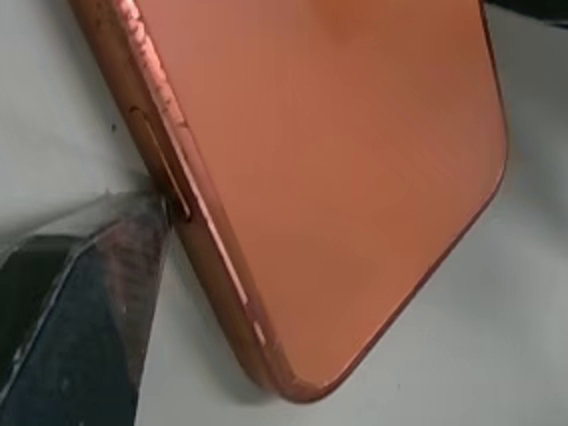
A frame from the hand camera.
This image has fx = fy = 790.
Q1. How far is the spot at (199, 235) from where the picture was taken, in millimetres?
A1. Measured from the camera, the spot at (199, 235) is 102mm away.

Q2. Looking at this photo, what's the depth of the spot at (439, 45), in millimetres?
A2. The depth of the spot at (439, 45) is 134mm.

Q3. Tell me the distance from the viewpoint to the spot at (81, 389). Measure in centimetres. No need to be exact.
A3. The spot at (81, 389) has a depth from the camera of 7cm.

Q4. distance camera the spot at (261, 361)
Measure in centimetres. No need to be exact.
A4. From where the picture was taken, the spot at (261, 361) is about 11cm away.

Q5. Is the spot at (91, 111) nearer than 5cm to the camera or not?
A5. No

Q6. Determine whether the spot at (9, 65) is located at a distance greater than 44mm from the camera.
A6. Yes

